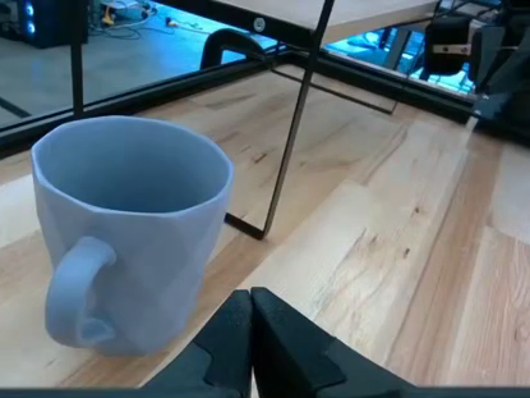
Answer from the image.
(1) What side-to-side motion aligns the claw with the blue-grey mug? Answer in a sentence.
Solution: With respect to the gripper tips, the lateral displacement of the blue-grey mug is 39 millimeters to the left.
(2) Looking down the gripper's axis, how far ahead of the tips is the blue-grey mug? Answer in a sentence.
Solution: The approach depth from the fingertips to the blue-grey mug is about 48 millimeters.
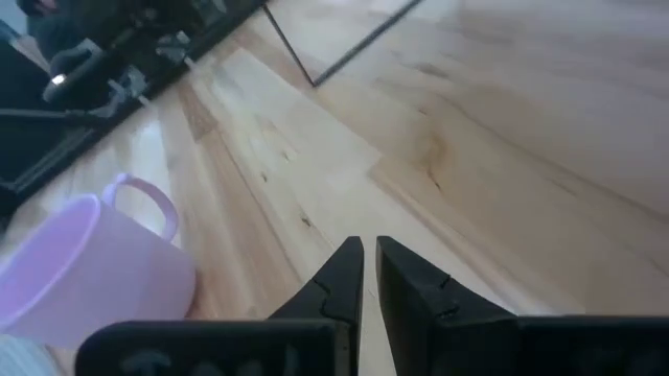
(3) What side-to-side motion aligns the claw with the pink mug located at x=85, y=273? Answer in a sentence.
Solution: With respect to the gripper tips, the lateral displacement of the pink mug located at x=85, y=273 is 145 millimeters to the left.
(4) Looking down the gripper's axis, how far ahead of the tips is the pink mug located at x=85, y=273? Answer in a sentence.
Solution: The approach depth from the fingertips to the pink mug located at x=85, y=273 is about 57 millimeters.
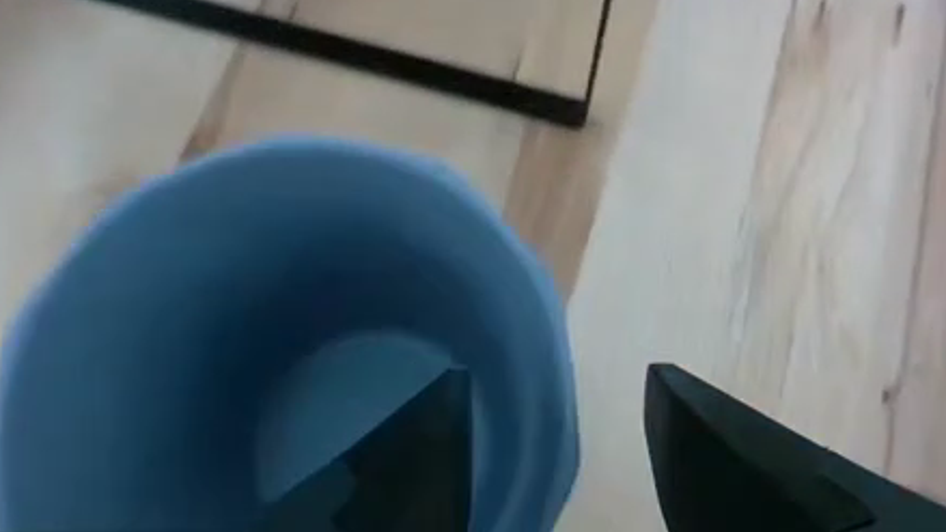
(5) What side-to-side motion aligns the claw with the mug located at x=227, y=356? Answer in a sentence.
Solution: With respect to the gripper tips, the lateral displacement of the mug located at x=227, y=356 is 68 millimeters to the left.
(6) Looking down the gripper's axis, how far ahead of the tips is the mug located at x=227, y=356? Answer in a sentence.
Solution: The approach depth from the fingertips to the mug located at x=227, y=356 is about 41 millimeters.
